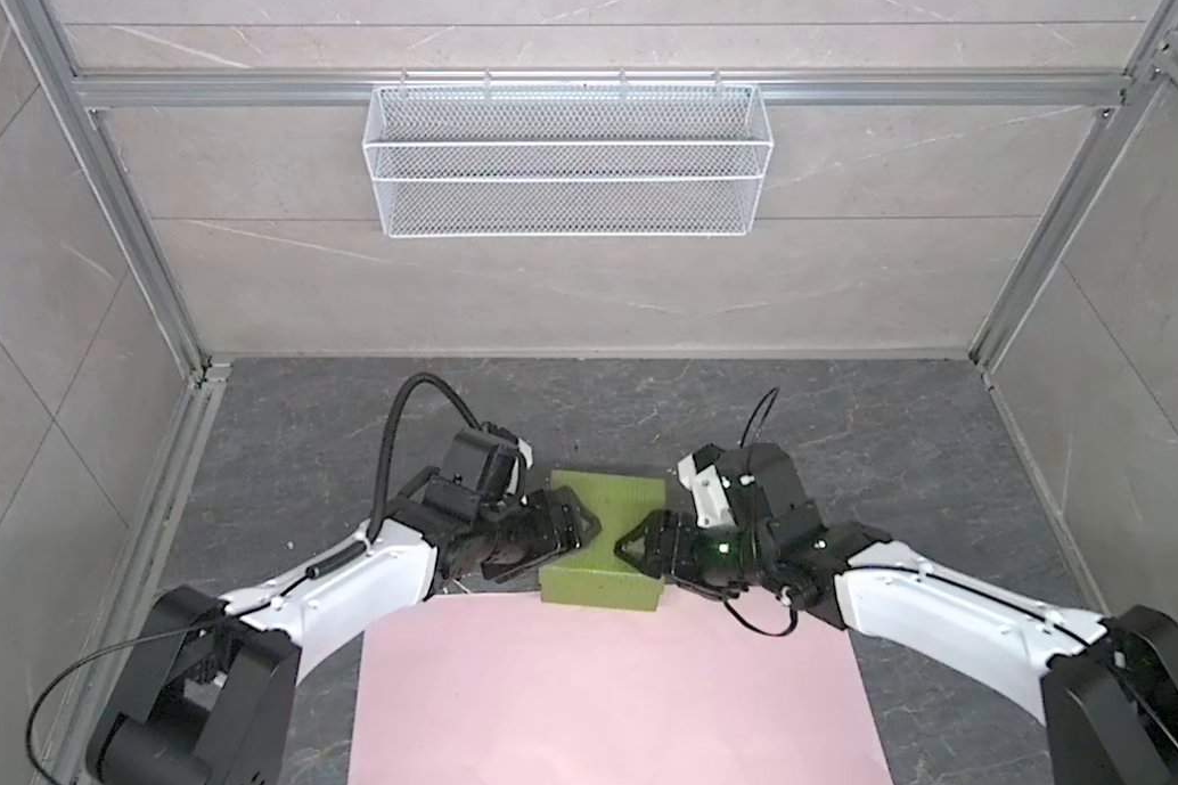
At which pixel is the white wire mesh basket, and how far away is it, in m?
(635, 170), 0.954 m
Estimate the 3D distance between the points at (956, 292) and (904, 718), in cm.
62.0
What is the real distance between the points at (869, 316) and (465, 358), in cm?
59.8
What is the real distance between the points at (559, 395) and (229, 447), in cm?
46.0
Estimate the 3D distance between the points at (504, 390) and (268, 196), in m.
0.40
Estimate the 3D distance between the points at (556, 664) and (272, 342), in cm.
66.4
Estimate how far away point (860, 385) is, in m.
1.20
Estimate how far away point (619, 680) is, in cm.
91.7
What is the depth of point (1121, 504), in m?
0.99
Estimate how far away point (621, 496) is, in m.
0.91
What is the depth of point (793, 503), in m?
0.70
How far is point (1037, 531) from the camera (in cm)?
104.9
